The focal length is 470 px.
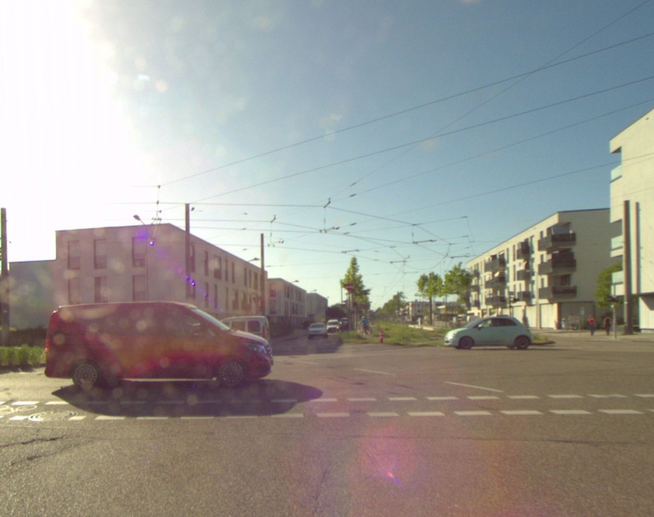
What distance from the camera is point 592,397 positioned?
30.1 feet

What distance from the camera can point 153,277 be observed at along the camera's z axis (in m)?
34.3

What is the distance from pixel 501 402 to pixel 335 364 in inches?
257

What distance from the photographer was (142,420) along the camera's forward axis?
7.11 m

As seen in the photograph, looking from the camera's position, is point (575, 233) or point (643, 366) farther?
point (575, 233)

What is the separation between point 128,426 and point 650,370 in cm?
1228

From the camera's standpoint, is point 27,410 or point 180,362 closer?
point 27,410

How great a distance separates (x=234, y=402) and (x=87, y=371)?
3455 millimetres

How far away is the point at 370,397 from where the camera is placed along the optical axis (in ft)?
29.9

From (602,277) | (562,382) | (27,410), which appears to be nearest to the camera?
(27,410)

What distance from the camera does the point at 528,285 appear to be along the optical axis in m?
71.9

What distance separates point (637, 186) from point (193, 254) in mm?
35321

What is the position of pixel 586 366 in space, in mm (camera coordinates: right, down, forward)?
(6481, 2902, 13684)

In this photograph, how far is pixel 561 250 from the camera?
5914 cm

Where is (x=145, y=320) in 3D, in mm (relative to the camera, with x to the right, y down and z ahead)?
(-4021, 1304, 9621)

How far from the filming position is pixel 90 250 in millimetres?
34543

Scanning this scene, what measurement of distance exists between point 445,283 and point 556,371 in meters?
56.9

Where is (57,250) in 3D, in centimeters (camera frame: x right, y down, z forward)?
(-2164, -81, 3447)

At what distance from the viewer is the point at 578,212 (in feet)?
197

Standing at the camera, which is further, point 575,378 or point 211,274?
point 211,274

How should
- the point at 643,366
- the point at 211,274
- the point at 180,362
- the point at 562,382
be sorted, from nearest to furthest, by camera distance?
the point at 180,362 → the point at 562,382 → the point at 643,366 → the point at 211,274

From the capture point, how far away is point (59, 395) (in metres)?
9.24

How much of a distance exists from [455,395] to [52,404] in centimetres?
781
